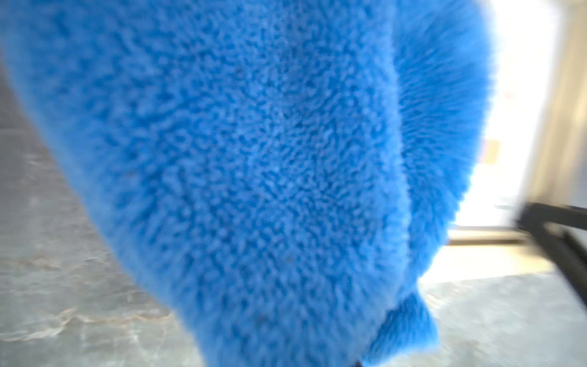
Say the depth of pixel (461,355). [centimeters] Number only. 17.3
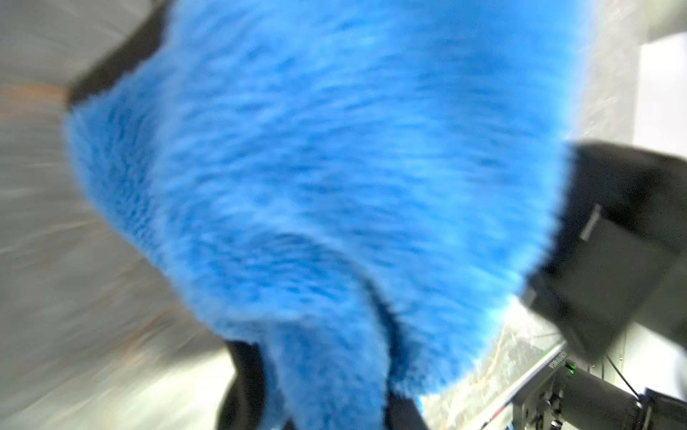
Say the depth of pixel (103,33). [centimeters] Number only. 8.3
